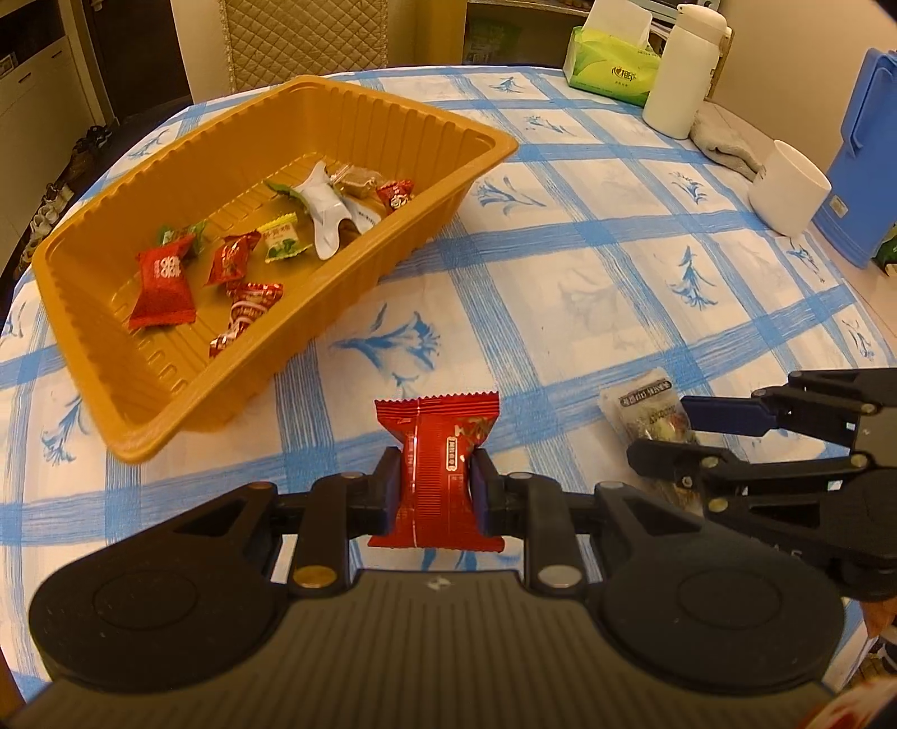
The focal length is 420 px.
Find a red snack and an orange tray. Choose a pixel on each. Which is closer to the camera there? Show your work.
Red snack: pixel (440, 469), depth ≈ 14.5 cm
Orange tray: pixel (393, 112), depth ≈ 26.6 cm
Depths: 14.5 < 26.6
Closer to the camera: red snack
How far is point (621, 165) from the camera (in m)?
0.354
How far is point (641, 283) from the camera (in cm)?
26.6
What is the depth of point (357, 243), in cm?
17.6
